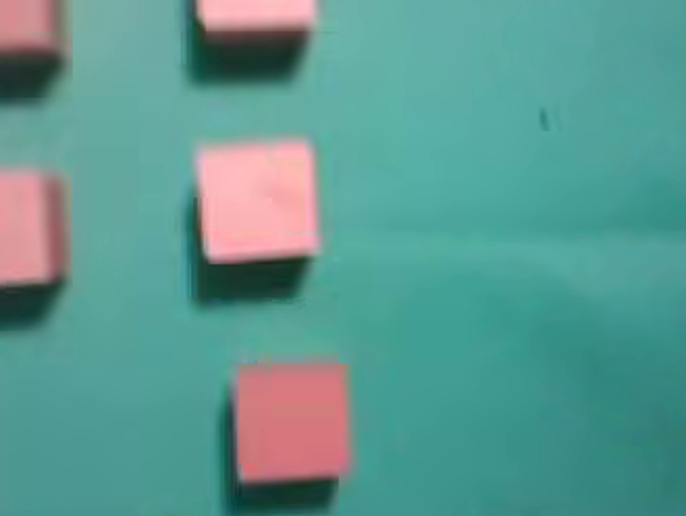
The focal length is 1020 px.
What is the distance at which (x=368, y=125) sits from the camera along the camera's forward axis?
0.301 m

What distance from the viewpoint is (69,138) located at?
295 mm

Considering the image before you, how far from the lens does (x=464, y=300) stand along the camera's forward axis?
0.304 m

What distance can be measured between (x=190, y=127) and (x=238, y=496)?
0.108 meters

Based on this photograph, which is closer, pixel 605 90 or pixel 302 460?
pixel 302 460

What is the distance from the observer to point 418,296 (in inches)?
11.85

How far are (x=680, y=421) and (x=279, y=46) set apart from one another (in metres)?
0.166

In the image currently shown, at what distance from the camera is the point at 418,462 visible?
11.93 inches

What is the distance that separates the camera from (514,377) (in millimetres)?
307

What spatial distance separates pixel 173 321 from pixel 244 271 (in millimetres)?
25

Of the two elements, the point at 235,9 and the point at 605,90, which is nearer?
the point at 235,9

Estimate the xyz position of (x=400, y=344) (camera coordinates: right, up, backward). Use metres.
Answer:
(0.017, -0.026, -0.301)

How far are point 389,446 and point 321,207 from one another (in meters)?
0.074

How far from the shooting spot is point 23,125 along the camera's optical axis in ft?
0.965

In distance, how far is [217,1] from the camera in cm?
27.0

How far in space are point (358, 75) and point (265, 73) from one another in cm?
2.7

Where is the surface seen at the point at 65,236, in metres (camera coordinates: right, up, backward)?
(-0.078, 0.006, -0.289)

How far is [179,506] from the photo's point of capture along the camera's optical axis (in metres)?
0.295

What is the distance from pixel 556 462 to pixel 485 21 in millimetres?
135

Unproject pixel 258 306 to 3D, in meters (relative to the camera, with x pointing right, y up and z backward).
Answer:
(-0.025, -0.014, -0.297)
